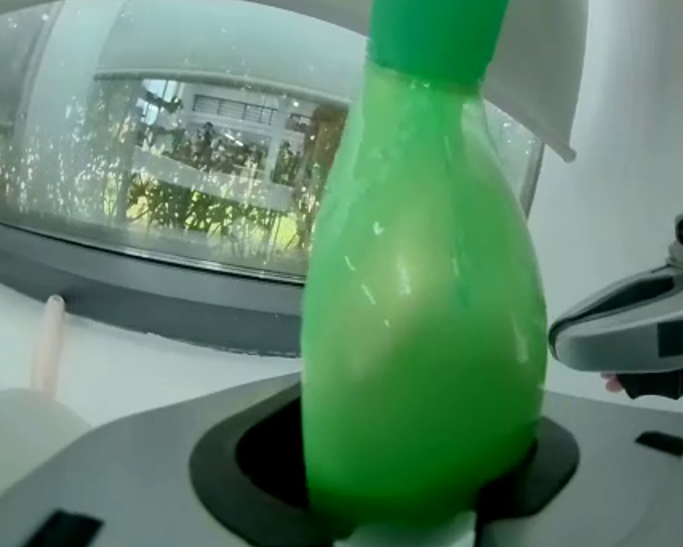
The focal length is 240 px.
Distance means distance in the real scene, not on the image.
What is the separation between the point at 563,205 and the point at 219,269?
50.8cm

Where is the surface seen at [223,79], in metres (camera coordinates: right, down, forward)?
(-0.191, -0.286, 0.293)

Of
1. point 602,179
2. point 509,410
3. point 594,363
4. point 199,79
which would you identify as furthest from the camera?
point 199,79

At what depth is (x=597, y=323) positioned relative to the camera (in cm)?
7.6

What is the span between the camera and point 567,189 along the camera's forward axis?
10.66 inches

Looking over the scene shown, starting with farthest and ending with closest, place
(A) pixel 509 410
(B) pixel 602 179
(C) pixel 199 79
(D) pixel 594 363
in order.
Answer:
(C) pixel 199 79
(B) pixel 602 179
(D) pixel 594 363
(A) pixel 509 410

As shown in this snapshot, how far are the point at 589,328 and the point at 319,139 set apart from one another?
1.262 feet

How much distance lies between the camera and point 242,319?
22.7 cm

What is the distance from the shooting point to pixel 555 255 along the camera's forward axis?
0.942 feet

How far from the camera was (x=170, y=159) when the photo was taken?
0.326 meters

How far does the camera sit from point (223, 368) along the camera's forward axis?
0.212 meters

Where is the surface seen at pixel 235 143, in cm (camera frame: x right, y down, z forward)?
(-16.7, -19.4, 33.3)

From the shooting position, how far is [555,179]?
289 millimetres

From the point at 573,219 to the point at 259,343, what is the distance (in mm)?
459

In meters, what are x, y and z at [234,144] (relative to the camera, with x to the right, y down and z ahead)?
(-0.169, -0.191, 0.334)

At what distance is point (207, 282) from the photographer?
0.828 ft

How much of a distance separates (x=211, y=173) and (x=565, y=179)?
0.567 m

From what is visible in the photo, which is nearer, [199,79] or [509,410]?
[509,410]

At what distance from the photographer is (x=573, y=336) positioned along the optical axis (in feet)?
0.274

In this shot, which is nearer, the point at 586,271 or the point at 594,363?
the point at 594,363

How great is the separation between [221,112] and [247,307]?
0.989 feet

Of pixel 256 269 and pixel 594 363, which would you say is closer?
pixel 594 363

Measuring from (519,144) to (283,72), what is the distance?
41.2 cm
